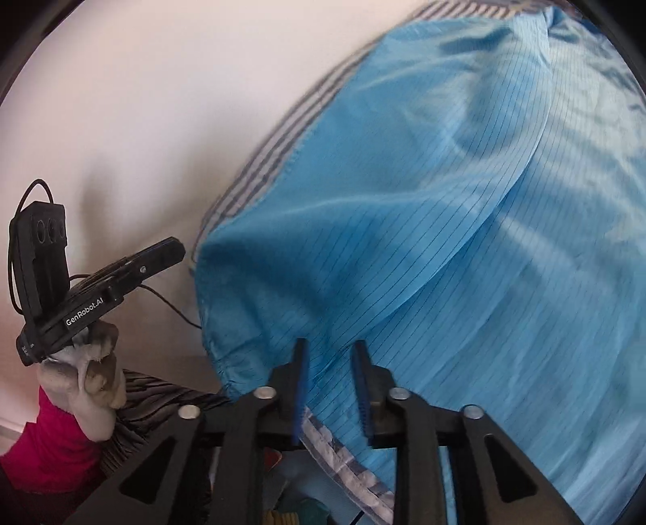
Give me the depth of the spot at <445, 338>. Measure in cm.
Approximately 10.5 centimeters.
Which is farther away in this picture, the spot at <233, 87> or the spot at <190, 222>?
The spot at <190, 222>.
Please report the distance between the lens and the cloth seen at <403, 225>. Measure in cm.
Approximately 11.9 centimeters.
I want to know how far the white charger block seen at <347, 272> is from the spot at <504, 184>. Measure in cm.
I can't answer that: there isn't a white charger block in the photo.
